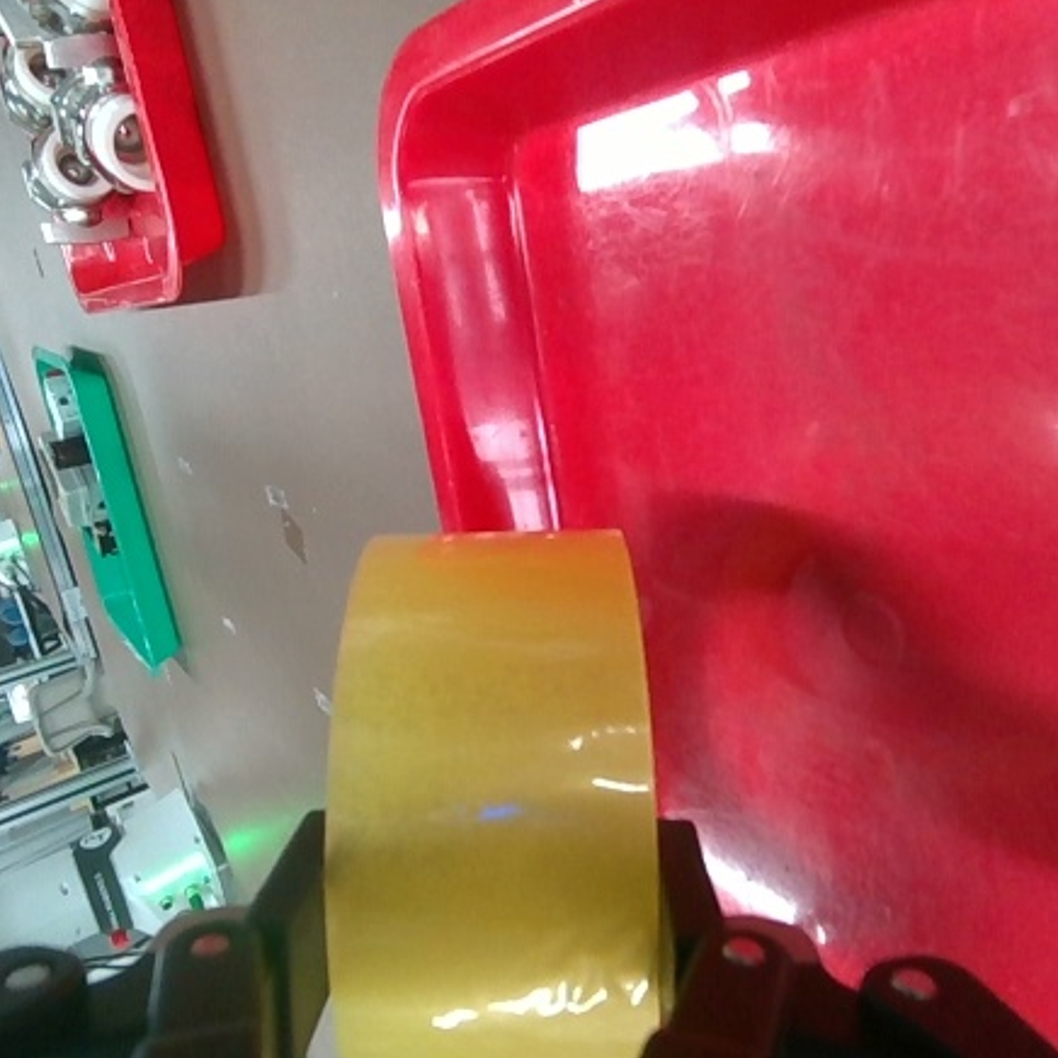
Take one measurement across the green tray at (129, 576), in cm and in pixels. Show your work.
Real size ≈ 31.4 cm
Edge pixels: (68, 359), (153, 668)
Apparent size = sqrt((153 - 68)^2 + (668 - 359)^2) = 320 px
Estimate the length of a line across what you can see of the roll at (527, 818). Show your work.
Real size ≈ 4.9 cm
Edge pixels: (329, 824), (655, 815)
Apparent size = sqrt((655 - 329)^2 + (824 - 815)^2) = 326 px
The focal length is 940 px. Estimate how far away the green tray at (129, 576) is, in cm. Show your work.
Distance = focal length * real size / apparent size = 940 * 31.4 / 320 = 92.2 cm
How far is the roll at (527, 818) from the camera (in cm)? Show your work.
Distance = focal length * real size / apparent size = 940 * 4.9 / 326 = 14.1 cm
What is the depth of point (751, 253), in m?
0.193
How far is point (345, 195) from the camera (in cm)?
34.4
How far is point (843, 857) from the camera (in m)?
0.221
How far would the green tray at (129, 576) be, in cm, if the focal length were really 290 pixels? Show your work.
Distance = focal length * real size / apparent size = 290 * 31.4 / 320 = 28.5 cm
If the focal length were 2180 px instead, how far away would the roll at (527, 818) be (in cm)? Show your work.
Distance = focal length * real size / apparent size = 2180 * 4.9 / 326 = 32.8 cm
